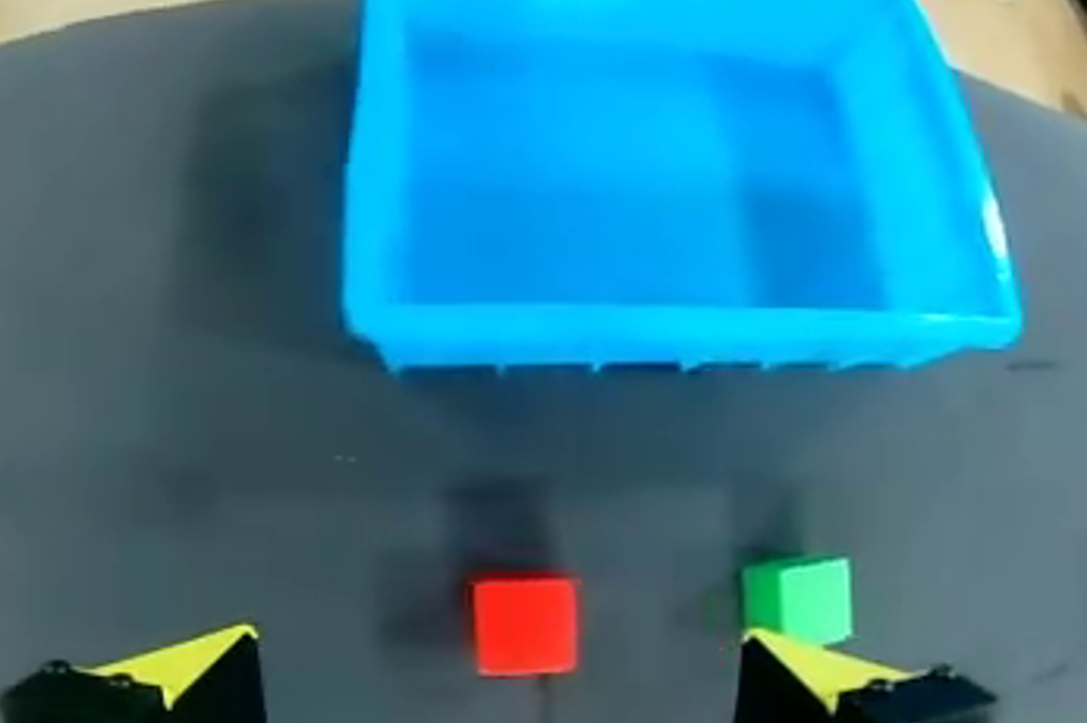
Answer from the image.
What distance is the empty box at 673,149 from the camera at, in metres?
The empty box at 673,149 lies at roughly 0.255 metres from the camera.
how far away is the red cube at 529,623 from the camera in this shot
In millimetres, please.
From where the picture was taken, the red cube at 529,623 is about 192 millimetres away.
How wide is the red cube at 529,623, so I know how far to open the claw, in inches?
To grasp the red cube at 529,623, the gripper must open about 1.3 inches.
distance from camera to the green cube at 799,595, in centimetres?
The distance between the lens and the green cube at 799,595 is 19.9 centimetres.
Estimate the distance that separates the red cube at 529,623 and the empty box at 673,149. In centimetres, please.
The straight-line distance between the red cube at 529,623 and the empty box at 673,149 is 19.4 centimetres.
